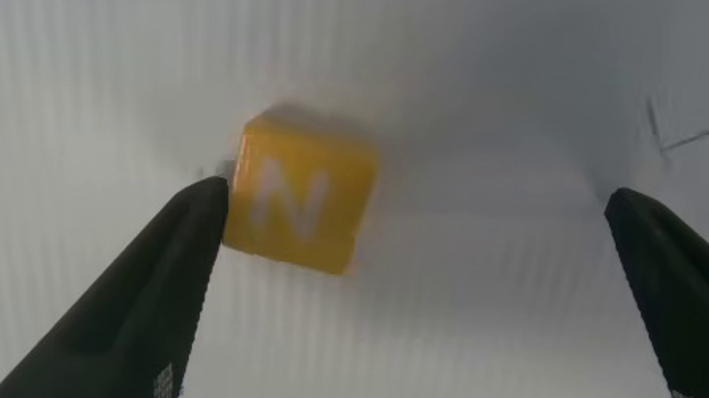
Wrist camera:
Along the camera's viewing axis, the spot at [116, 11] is 116 mm out.
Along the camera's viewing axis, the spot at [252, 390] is 146 mm out.
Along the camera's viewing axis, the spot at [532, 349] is 137 mm out.
